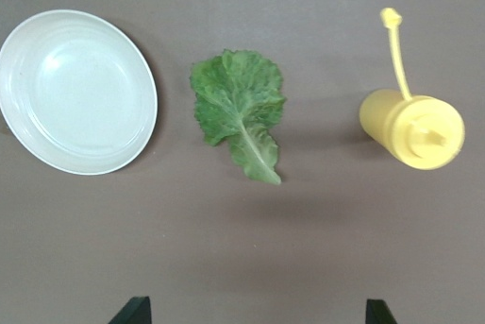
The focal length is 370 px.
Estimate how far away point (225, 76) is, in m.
0.45
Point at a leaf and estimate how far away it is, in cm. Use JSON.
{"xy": [237, 84], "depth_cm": 45.1}
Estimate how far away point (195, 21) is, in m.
0.44
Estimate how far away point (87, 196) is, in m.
0.51
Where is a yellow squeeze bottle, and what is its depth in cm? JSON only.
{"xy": [419, 128], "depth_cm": 30.3}
